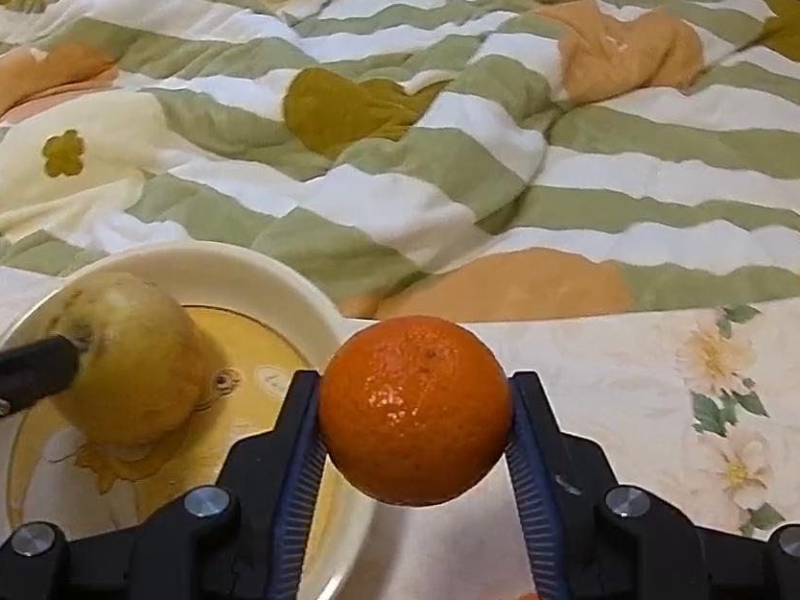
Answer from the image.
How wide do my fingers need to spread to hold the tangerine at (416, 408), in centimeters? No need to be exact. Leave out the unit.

4

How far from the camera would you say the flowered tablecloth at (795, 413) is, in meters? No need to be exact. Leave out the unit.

0.21

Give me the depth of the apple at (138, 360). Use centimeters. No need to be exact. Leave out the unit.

20

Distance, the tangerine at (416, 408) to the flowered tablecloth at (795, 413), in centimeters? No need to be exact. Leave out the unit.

21

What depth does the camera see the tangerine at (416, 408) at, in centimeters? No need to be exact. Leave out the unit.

10

